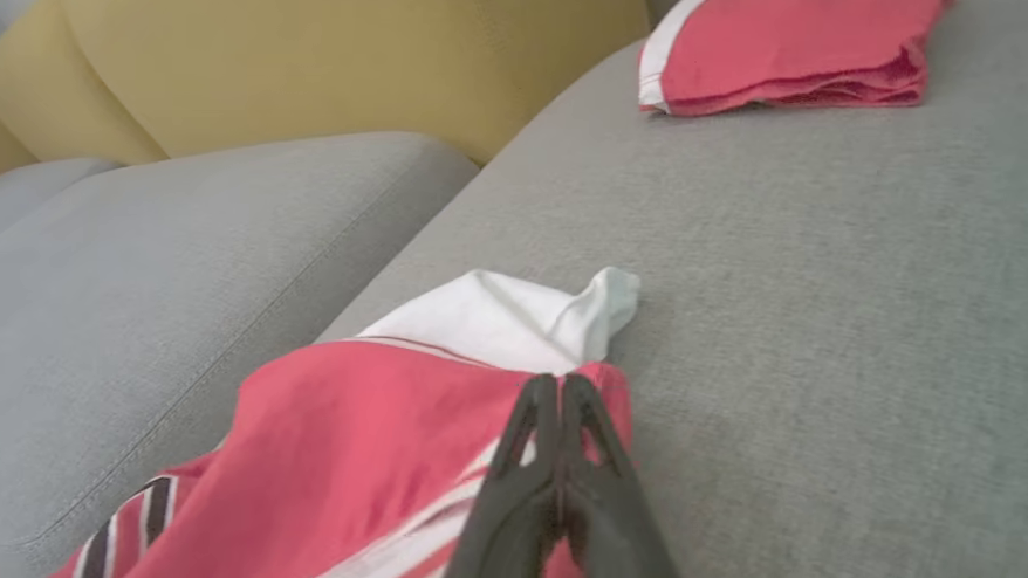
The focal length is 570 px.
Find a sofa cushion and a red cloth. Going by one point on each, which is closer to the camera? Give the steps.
Sofa cushion: pixel (959, 351), depth ~ 17.3 cm
Red cloth: pixel (803, 35), depth ~ 28.9 cm
Comparison: 17.3 < 28.9
Closer to the camera: sofa cushion
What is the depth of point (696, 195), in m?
0.273
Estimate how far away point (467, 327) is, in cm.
19.9
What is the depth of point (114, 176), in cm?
101.4
